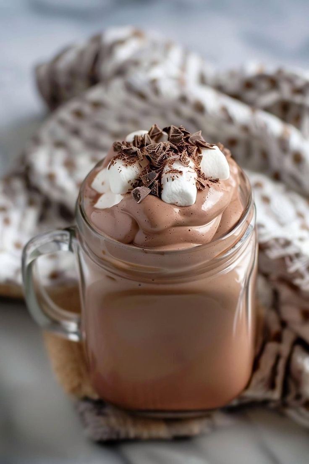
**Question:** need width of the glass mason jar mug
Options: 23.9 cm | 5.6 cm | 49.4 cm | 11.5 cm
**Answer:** 11.5 cm

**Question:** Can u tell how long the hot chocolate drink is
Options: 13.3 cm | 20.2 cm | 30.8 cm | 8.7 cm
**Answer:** 13.3 cm

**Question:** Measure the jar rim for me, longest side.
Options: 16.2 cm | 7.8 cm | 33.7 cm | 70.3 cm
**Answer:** 7.8 cm

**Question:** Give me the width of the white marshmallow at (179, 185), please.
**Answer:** 1.6 cm

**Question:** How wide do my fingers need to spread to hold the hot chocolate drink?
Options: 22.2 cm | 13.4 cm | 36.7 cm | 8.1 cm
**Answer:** 8.1 cm

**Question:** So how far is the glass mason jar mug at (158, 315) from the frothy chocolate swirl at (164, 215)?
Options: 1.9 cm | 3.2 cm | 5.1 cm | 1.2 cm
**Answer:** 5.1 cm

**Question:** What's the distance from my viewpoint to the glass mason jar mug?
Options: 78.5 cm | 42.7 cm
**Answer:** 42.7 cm

